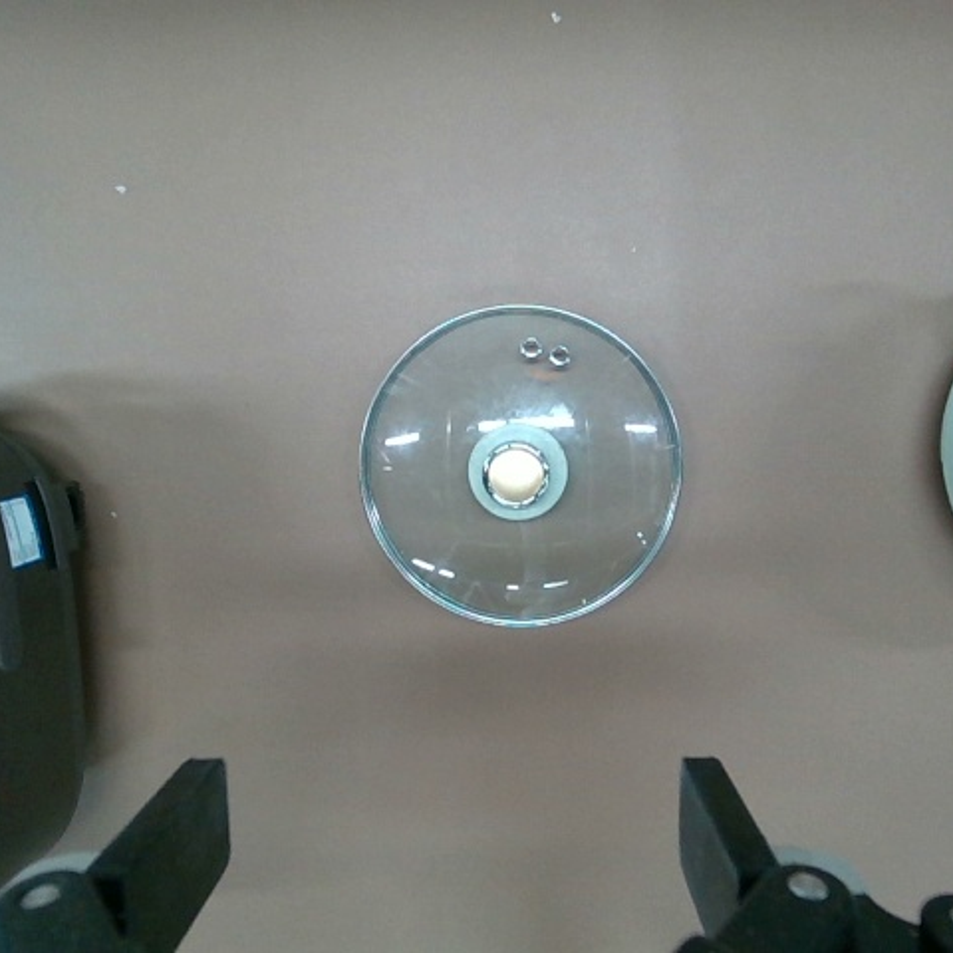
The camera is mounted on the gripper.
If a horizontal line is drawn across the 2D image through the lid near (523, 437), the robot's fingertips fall below it.
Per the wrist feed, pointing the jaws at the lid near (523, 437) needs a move up.
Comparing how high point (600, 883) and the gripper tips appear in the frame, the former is lower.
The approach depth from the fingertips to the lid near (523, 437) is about 38 centimeters.
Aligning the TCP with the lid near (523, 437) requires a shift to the right.
